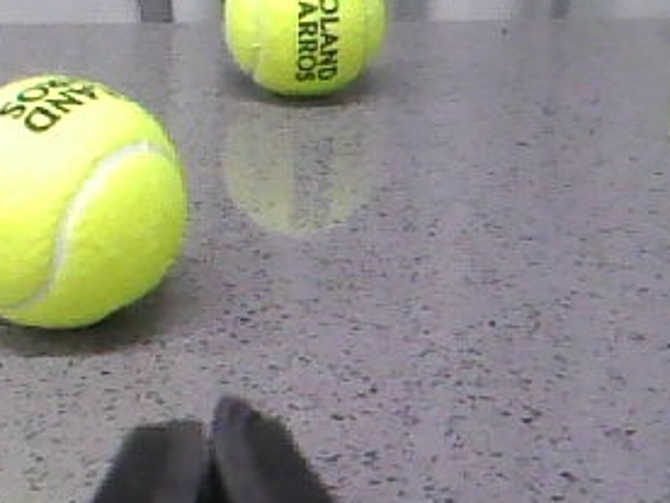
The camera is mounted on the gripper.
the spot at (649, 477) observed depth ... 27.1 cm
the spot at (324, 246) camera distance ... 37.5 cm
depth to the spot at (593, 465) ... 27.4 cm
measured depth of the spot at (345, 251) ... 37.2 cm
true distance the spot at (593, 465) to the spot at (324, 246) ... 12.7 cm
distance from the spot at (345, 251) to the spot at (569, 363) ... 8.5 cm
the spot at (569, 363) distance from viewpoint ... 31.5 cm
